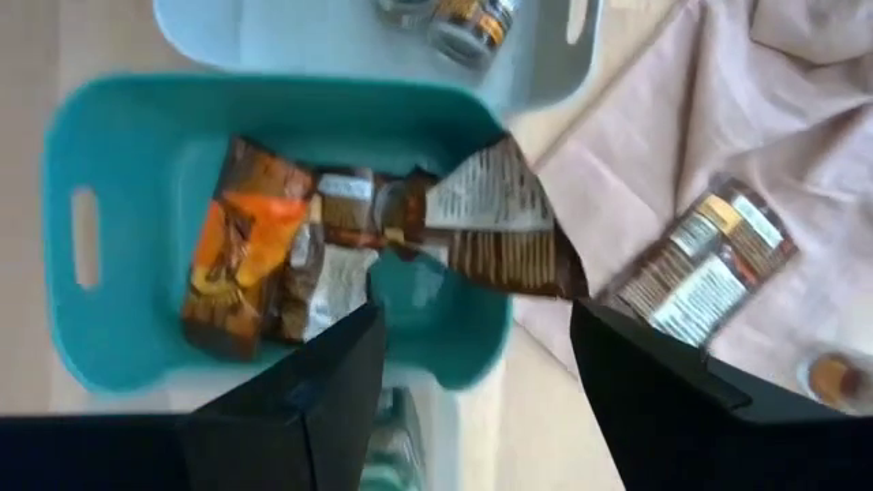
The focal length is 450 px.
Operator: Does the end effector need a leftward or rightward shift to align with the packet near (699, 273)?
Robot: Right.
Operator: Does the end effector need a leftward or rightward shift to align with the beige-pink cloth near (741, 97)?
Robot: Right.
Operator: Quick check: fingertips to the beige-pink cloth, along the approach axis, how far (cm)? Round it.
Robot: 20cm.
Operator: Robot, how far forward along the approach axis is the packet near (699, 273) from your fingertips (cm)? Round it.
Robot: 17cm.
